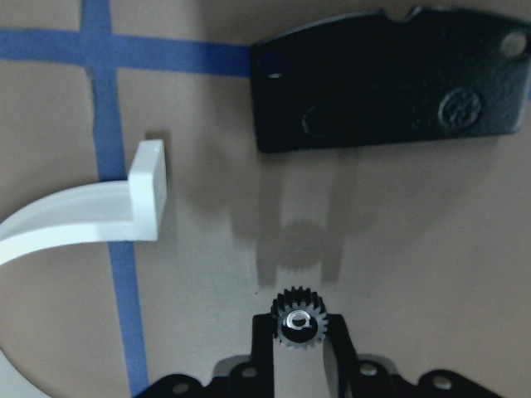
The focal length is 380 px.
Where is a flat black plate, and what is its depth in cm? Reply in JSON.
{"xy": [390, 78], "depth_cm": 11.7}
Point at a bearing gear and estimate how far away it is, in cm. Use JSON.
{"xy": [299, 319], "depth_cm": 14.9}
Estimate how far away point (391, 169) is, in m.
0.144
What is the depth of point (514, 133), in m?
0.141
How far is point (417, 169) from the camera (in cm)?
14.5
